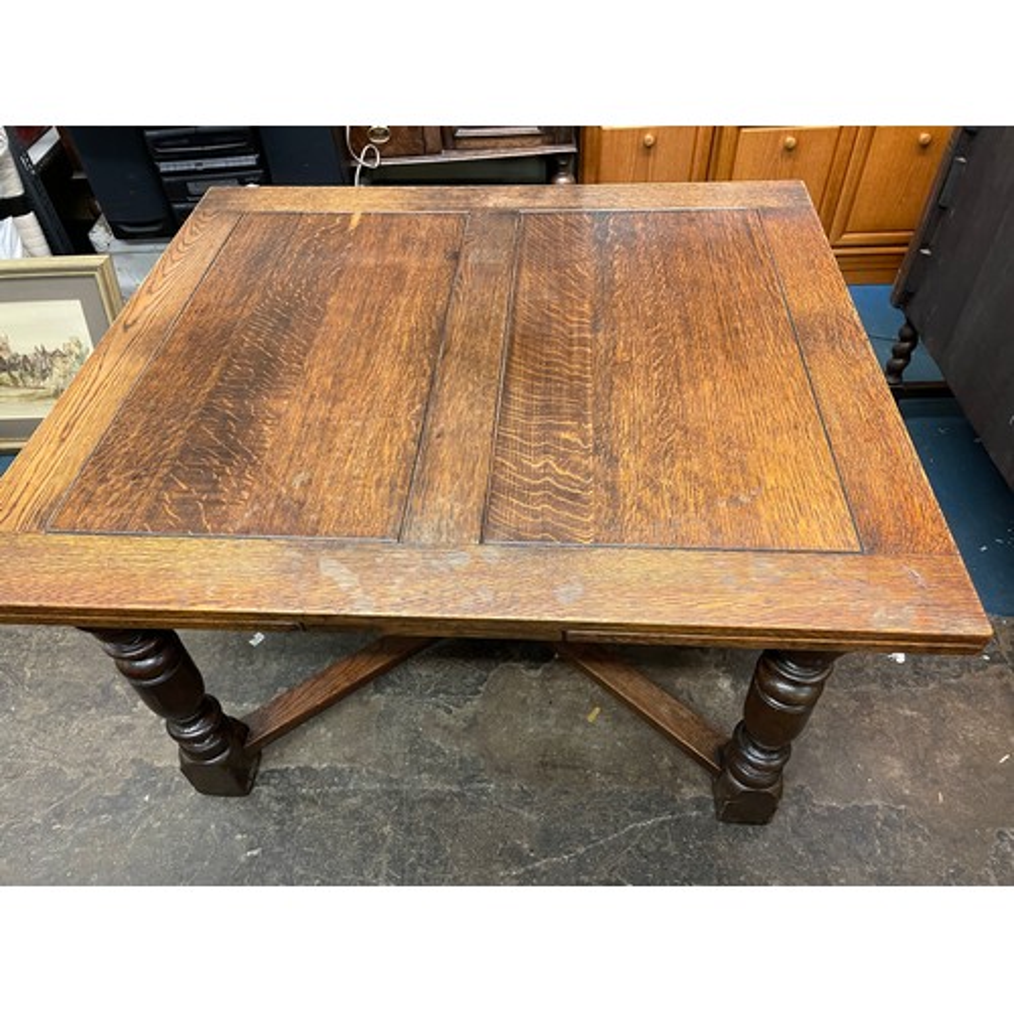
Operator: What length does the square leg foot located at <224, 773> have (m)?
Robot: 0.11
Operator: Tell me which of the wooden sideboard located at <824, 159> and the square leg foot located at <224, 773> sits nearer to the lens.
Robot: square leg foot
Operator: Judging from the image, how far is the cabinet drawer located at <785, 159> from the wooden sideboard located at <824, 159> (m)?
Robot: 0.09
